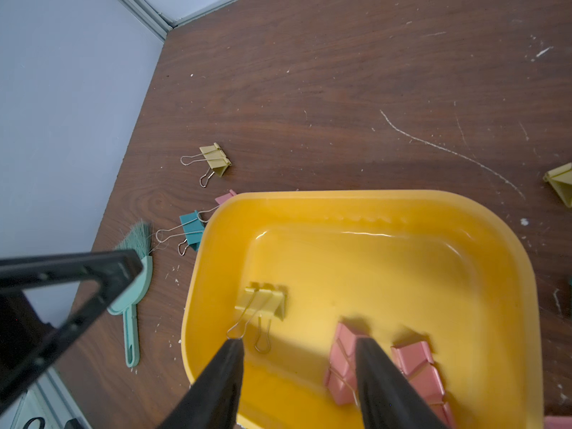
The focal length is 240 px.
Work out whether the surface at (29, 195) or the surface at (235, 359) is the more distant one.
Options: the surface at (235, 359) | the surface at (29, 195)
the surface at (29, 195)
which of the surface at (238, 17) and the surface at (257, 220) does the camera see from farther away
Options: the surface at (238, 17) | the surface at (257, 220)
the surface at (238, 17)
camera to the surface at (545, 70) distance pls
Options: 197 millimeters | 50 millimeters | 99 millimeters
197 millimeters
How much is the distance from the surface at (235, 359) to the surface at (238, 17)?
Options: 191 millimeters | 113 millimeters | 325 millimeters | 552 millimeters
552 millimeters
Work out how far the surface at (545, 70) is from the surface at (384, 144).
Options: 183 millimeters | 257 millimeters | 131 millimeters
131 millimeters
